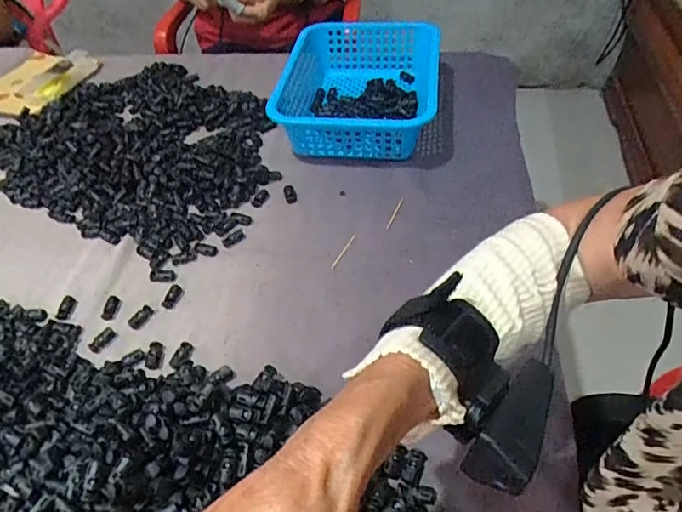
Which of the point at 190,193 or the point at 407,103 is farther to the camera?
the point at 407,103

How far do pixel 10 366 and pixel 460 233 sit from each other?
1.589 ft

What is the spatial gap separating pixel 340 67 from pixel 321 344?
54.8 centimetres

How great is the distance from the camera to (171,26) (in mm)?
1145

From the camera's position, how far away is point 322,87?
2.701ft

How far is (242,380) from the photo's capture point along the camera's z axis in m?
0.476

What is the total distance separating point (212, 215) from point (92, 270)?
0.154 m

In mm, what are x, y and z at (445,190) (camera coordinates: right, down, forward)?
(130, -82, 632)

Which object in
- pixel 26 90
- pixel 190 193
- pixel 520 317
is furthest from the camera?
pixel 26 90

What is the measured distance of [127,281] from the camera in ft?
1.864

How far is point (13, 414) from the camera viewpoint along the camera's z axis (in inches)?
17.47

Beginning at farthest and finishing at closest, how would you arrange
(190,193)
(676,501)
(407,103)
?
1. (407,103)
2. (190,193)
3. (676,501)

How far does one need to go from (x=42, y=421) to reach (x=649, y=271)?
1.556 feet

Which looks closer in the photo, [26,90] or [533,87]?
[26,90]

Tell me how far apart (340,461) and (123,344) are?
38.5 cm

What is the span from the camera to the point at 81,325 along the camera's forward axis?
0.531m

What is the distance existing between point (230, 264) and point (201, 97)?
1.143 ft

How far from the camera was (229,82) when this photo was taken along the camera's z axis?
3.448 ft

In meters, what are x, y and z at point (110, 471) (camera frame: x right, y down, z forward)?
(-0.173, 0.162, 0.375)

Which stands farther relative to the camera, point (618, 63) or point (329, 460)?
point (618, 63)

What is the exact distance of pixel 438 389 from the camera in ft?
0.774

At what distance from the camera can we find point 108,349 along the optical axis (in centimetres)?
51.0

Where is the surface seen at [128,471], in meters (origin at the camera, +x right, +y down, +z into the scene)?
(-0.159, 0.161, 0.374)
